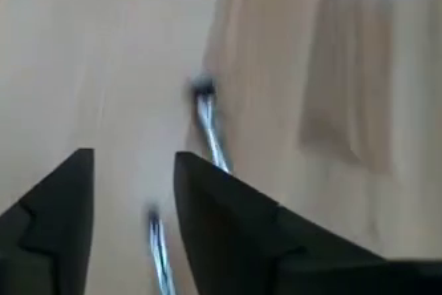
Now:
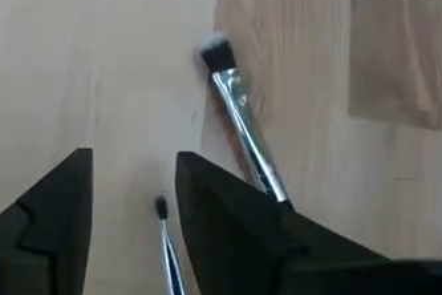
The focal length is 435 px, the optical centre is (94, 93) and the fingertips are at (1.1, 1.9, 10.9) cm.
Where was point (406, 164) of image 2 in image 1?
[335, 191]
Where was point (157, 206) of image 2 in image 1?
[150, 215]
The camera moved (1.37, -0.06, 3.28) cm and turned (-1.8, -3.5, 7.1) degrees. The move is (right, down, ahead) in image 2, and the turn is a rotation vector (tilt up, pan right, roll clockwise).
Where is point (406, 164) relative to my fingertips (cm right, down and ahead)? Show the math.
Match in image 1: (335, 191)
Lens distortion: small, but the shift is too small to rely on once the turn is undone
Estimated depth ≈ 12.7 cm
Right of the camera = (x - centre x) · depth / focal length = (406 - 94) · 12.7 / 435 = 9.1 cm
Down from the camera = (y - centre y) · depth / focal length = (164 - 93) · 12.7 / 435 = 2.1 cm
Offset = (right, down, depth) - fingertips = (9.1, 2.1, 12.7) - (1.1, 1.9, 10.9) = (8.0, 0.2, 1.8) cm
Would closing now pinch that exact spot? no
